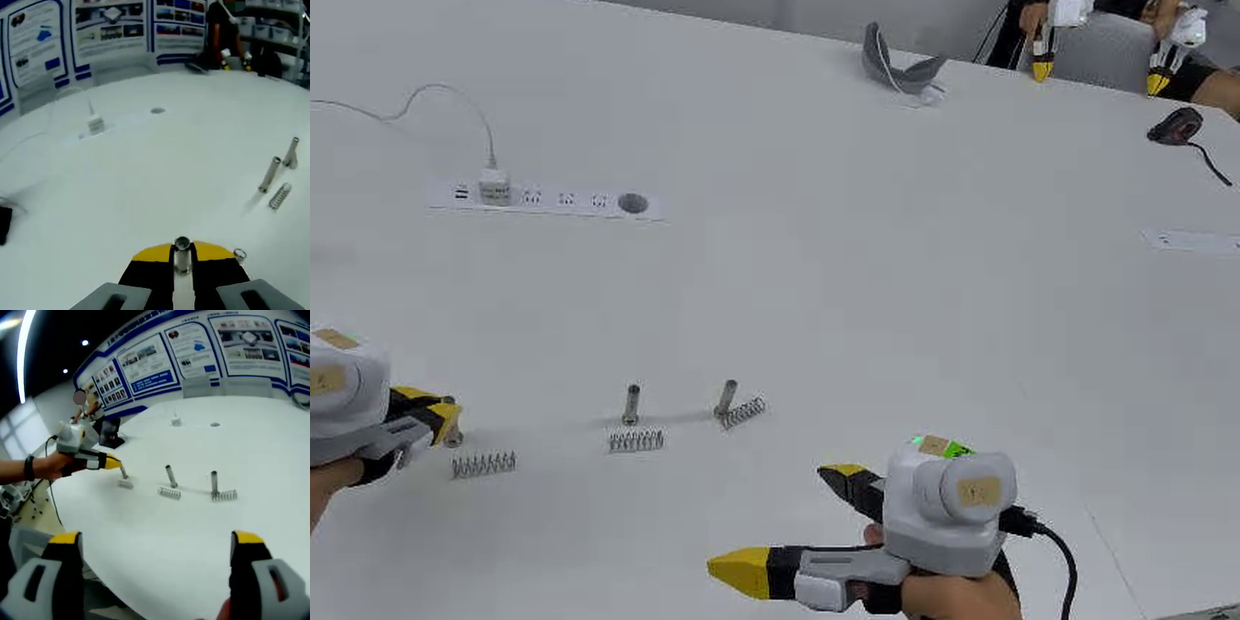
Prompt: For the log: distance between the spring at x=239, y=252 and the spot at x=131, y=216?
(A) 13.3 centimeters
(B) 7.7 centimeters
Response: A

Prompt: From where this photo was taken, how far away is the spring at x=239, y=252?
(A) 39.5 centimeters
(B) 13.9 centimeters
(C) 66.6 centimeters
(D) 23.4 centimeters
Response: B

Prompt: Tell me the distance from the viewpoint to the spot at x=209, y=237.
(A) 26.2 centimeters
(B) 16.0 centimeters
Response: B

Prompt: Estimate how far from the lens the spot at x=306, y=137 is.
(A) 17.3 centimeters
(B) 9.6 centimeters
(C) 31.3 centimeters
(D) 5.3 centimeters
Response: C

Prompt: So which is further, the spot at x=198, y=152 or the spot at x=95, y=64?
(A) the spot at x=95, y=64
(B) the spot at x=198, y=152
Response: A

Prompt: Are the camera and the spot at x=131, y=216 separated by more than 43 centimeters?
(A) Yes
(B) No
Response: B

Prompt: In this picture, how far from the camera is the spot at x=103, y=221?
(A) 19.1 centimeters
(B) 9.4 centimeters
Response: A

